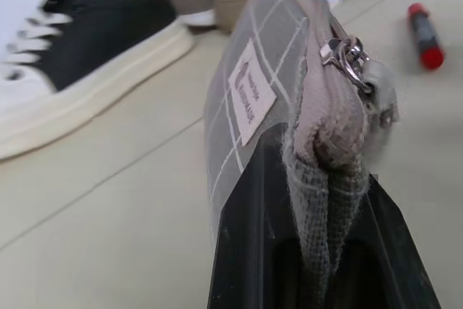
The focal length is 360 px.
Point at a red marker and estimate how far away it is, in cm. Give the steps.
Position in the image: (423, 36)
Edge pixels: (413, 40), (436, 32)
Apparent span = √((436 − 413)² + (40 − 32)²) = 24 px
True span ≈ 1.8 cm
Distance from the camera = focal length × true span / apparent span = 360 × 1.8 / 24 = 27.0 cm
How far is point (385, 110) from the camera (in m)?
0.079
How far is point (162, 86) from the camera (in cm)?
36.2
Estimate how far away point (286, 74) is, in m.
0.118
